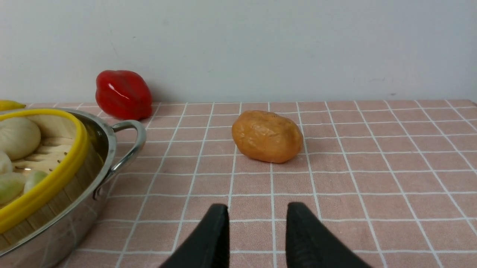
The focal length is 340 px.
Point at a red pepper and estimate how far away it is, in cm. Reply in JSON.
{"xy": [123, 93], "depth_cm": 52.0}
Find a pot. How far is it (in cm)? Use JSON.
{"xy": [47, 246], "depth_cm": 27.6}
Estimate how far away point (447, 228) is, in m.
0.324
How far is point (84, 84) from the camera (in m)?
0.606
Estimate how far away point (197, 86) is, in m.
0.593
